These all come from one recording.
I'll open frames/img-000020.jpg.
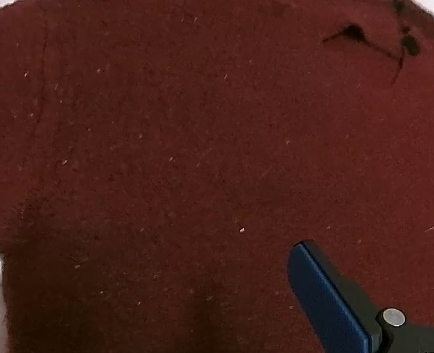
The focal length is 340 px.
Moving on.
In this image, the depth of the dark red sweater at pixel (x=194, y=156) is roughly 0.183 m.
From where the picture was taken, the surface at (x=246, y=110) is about 0.198 m away.
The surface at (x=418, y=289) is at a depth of 0.193 m.
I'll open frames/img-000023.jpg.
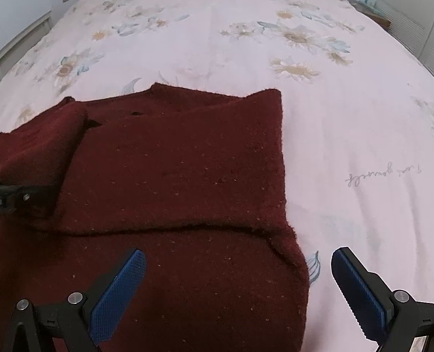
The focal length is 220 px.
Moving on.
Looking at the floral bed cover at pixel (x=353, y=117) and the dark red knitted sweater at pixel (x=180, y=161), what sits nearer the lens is the dark red knitted sweater.
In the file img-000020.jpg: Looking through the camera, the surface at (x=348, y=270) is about 0.185 m away.
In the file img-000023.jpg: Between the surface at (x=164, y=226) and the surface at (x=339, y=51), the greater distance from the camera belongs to the surface at (x=339, y=51).
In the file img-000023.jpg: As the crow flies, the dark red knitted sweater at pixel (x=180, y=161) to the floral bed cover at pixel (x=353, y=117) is 0.242 m.
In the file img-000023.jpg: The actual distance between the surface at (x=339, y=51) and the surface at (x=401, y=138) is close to 0.252 m.
